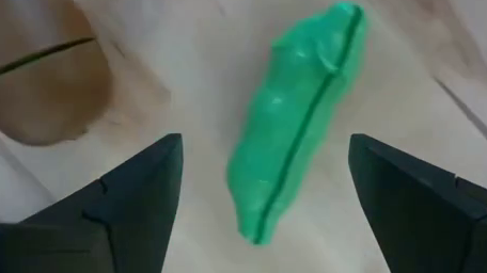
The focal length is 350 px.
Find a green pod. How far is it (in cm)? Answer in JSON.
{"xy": [297, 135], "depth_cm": 12.5}
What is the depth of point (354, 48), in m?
0.120
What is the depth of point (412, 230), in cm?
7.6
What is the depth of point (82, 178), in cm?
17.5
